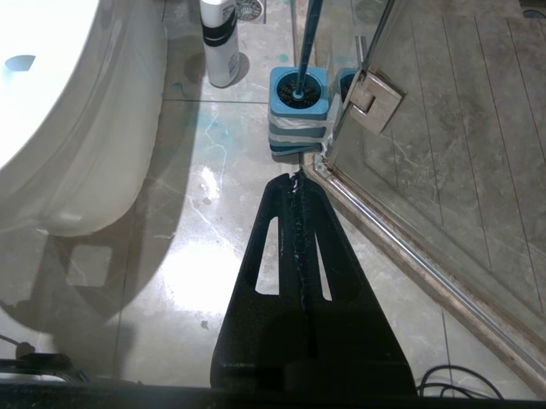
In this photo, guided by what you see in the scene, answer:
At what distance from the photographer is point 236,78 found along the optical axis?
2.796ft

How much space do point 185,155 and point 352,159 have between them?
35.2 centimetres

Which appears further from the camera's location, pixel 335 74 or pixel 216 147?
pixel 216 147

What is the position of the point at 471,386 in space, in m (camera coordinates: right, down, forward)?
(0.331, 0.305, 0.621)

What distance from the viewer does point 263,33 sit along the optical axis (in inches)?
35.79

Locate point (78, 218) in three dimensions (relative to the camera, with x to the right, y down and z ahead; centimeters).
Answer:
(-34.6, 2.6, 63.5)

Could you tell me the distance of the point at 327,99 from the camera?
0.624 metres

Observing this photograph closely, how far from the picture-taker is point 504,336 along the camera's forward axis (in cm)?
61.7

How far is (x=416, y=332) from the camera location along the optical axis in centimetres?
65.1

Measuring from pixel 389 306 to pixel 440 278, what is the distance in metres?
0.099

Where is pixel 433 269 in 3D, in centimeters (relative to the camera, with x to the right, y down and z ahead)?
(27.6, 11.2, 64.2)

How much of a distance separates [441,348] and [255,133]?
1.778 feet

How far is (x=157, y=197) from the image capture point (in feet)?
2.393

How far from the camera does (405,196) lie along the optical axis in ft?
1.921

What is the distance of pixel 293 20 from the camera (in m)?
0.920

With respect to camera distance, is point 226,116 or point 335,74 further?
point 226,116

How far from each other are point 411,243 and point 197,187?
422 millimetres

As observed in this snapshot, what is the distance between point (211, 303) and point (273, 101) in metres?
0.374

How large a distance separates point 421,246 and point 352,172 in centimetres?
18.2

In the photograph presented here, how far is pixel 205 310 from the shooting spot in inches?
25.73
